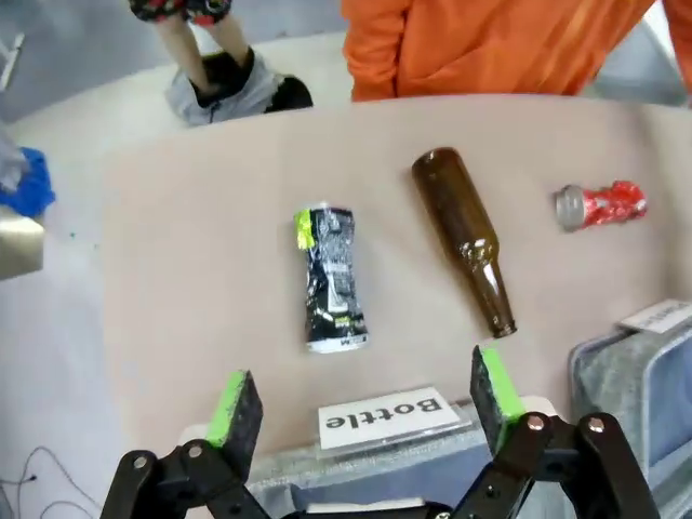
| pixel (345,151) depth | 40 cm |
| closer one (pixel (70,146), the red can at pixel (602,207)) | the red can at pixel (602,207) |
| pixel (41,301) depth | 104 cm |
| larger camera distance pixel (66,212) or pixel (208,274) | pixel (66,212) |
